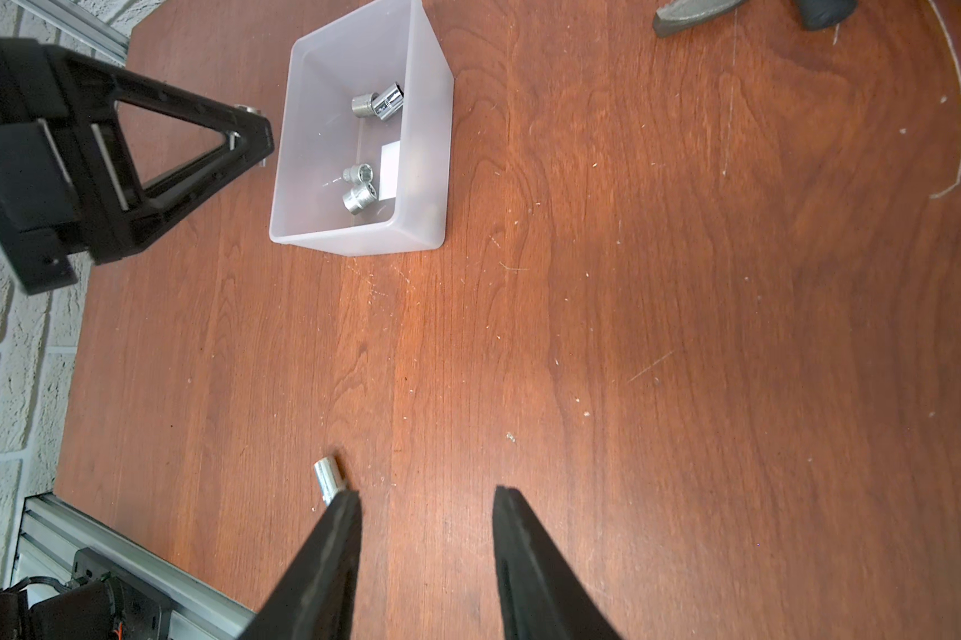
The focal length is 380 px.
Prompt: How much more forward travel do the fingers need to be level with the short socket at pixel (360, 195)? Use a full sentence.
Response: Depth-wise, along the approach, the short socket at pixel (360, 195) lies in front of the fingers by 24.2 cm.

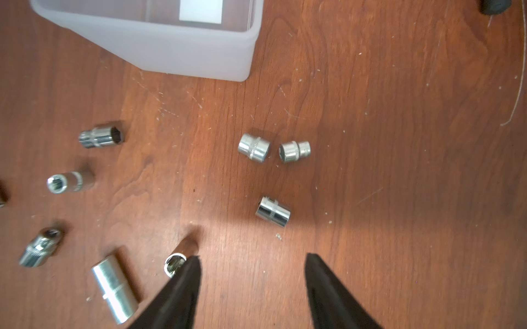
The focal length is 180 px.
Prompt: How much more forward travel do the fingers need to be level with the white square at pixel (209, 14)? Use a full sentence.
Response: Depth-wise, along the approach, the white square at pixel (209, 14) lies in front of the fingers by 13.0 cm.

